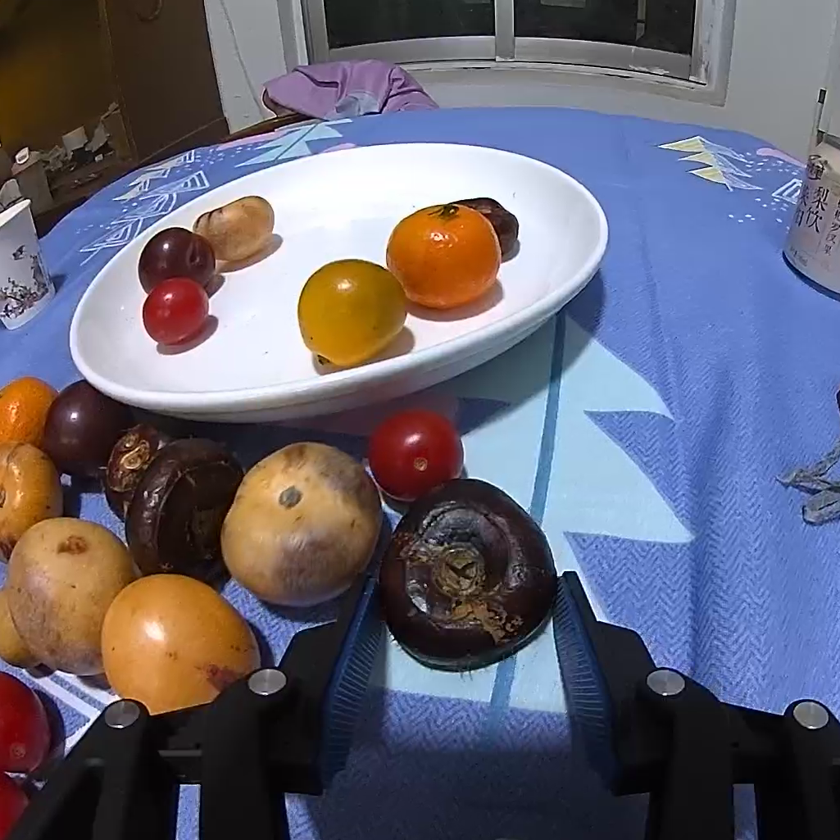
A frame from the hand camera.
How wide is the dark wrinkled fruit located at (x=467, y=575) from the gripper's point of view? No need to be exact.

4 centimeters

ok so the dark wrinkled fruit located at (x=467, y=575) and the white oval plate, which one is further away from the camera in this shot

the white oval plate

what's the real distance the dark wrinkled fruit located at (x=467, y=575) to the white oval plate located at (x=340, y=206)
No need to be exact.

27 centimeters

